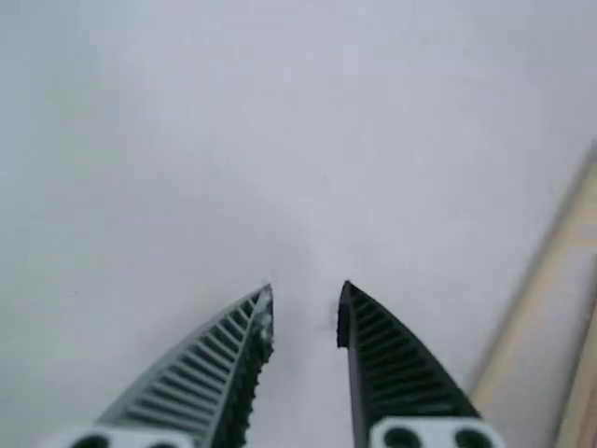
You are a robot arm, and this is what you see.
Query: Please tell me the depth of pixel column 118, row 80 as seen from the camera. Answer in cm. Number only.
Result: 15.3
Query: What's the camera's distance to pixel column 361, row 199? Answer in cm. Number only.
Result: 15.0
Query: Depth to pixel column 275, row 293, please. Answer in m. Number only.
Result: 0.152
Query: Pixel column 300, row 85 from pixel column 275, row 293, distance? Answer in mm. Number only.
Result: 75
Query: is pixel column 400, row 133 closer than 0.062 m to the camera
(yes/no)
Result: no
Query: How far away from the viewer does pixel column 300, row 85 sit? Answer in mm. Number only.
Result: 150
